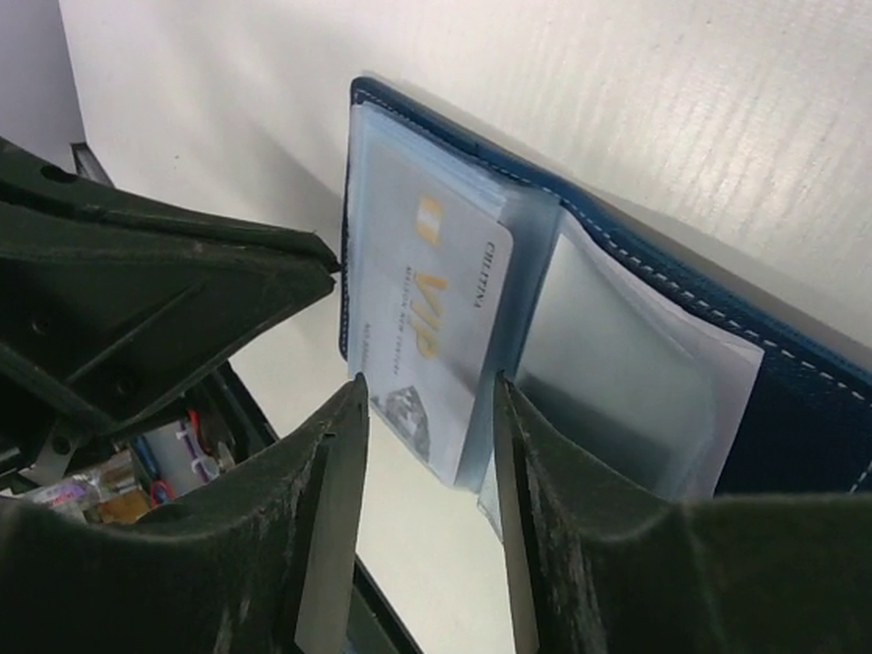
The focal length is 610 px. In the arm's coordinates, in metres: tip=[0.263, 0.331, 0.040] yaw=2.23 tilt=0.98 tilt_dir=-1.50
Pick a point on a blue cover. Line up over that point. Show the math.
Blue cover: at (827, 428)
Going straight down, the gripper lands at: (470, 378)
Gap right in the picture ≈ 0.079 m
Gap up in the picture ≈ 0.022 m (measured parallel to the ground, though from here the point appears below the landing spot)
Picture right, in the arm's axes = (cos(yaw), sin(yaw)) = (cos(2.23), sin(2.23)) = (-0.612, 0.790)
Picture up, in the arm's axes = (-sin(yaw), cos(yaw)) = (-0.790, -0.612)
Move = gap right · picture right + gap up · picture up = 0.079 · (-0.612, 0.790) + 0.022 · (-0.790, -0.612) = (-0.066, 0.049) m
Goal = tip + move = (0.263, 0.331) + (-0.066, 0.049) = (0.197, 0.380) m
Length of the move = √((-0.066)² + 0.049²) = 0.082 m
Already lined up (within 0.02 m)? 0.082 ≥ 0.02, so no
